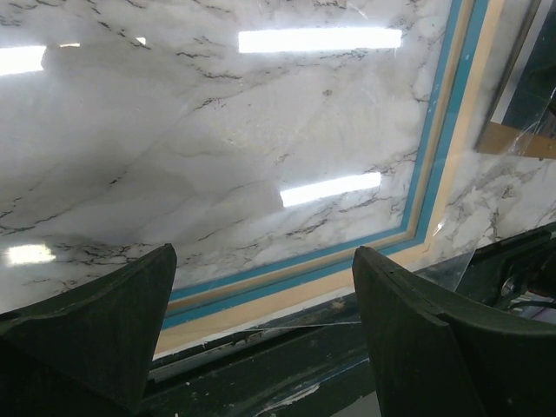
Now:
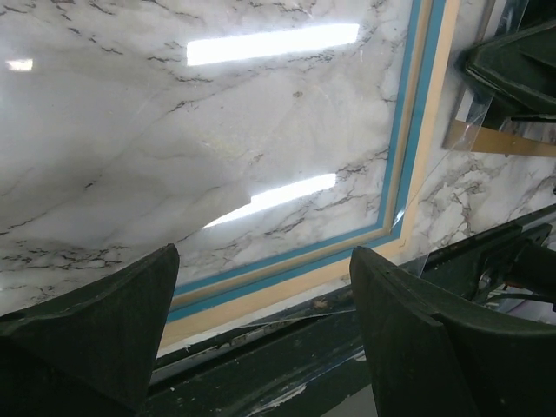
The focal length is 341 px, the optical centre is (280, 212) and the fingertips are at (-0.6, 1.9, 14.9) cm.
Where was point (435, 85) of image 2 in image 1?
[472, 84]
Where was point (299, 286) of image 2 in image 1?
[319, 288]
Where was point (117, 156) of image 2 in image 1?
[143, 153]
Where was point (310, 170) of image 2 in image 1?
[335, 171]
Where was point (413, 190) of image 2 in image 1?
[441, 193]
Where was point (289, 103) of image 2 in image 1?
[318, 102]
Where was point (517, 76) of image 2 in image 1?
out of view
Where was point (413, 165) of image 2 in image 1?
[443, 168]
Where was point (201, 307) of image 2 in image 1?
[220, 306]
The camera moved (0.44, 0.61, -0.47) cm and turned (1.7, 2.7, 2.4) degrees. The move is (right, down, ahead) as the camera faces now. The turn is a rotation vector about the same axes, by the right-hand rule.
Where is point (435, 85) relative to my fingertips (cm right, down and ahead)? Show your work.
Same point in image 1: (472, 84)
Lens distortion: small
With the camera's turn undone = (472, 84) rotated by (-1.7, -2.7, -2.4) degrees = (444, 91)
Disparity in x = 444 − 435 = 9 px, too small to triangulate
Estimated depth ≈ 22.2 cm
Right of the camera ≈ 10.2 cm
Down from the camera ≈ -8.4 cm
From the fingertips = (right, down, depth) − fingertips = (10.2, -8.4, 22.2) − (-0.6, 1.9, 14.9) = (10.8, -10.3, 7.3) cm
Between the fingers? no
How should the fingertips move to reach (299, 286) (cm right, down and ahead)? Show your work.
Same point in image 1: (319, 288)
Lens distortion: small
With the camera's turn undone = (319, 288) rotated by (-1.7, -2.7, -2.4) degrees = (306, 297)
Disparity in y = 297 − 286 = 11 px
Pixels from centre = 297 − 212 = 85 px
Depth = (focal length × move down − pixels from centre × move ahead) ÷ disparity = (341 × 0.61 − 85 × (-0.47)) ÷ 11 = (208.01 − (-39.95)) ÷ 11 = 247.96 ÷ 11 = 22.5 cm
Right of the camera = (x − centre x) × depth ÷ focal length = (299 − 280) × 22.5 ÷ 341 = 1.3 cm
Down from the camera = (y − centre y) × depth ÷ focal length = (286 − 212) × 22.5 ÷ 341 = 4.9 cm
From the fingertips = (right, down, depth) − fingertips = (1.3, 4.9, 22.5) − (-0.6, 1.9, 14.9) = (1.9, 3.0, 7.6) cm
Between the fingers? no
